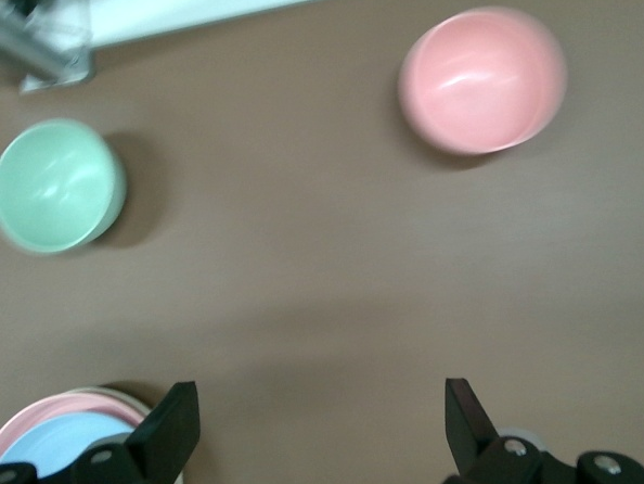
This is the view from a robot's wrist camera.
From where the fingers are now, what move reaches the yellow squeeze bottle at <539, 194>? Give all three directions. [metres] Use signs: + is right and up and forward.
Yellow squeeze bottle not found
Locate the blue plate with one point.
<51, 442>
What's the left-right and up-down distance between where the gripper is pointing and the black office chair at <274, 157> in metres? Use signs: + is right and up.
Not in view
